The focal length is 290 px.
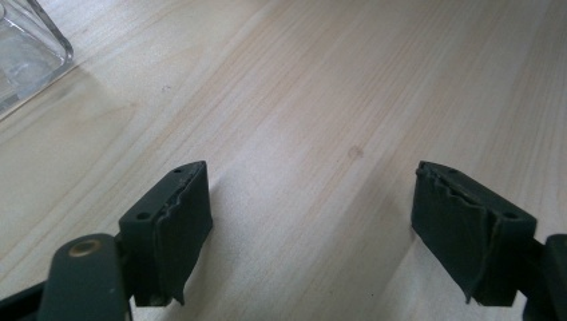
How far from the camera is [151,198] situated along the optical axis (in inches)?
2.76

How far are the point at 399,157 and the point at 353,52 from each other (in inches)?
2.22

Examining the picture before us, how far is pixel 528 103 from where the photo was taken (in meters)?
0.131

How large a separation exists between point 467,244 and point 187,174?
0.073 meters

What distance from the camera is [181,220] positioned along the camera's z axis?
0.072 metres

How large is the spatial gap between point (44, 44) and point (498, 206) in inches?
7.02

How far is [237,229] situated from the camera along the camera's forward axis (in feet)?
0.336

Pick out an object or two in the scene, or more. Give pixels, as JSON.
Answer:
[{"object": "clear plastic organiser", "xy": [26, 54]}]

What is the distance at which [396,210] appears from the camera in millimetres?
107

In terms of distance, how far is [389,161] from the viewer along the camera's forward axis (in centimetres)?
11.6

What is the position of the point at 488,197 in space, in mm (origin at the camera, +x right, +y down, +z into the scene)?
(46, 8, 65)

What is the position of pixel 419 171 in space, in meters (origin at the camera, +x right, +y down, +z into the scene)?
(0.039, 0.003, 0.083)

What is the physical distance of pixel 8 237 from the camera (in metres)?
0.098

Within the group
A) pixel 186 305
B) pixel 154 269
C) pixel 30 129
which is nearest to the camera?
pixel 154 269

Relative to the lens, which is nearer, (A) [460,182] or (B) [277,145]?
(A) [460,182]

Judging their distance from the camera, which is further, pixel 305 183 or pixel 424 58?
pixel 424 58

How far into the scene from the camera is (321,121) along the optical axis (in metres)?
0.122

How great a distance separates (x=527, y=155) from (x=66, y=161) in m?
0.185
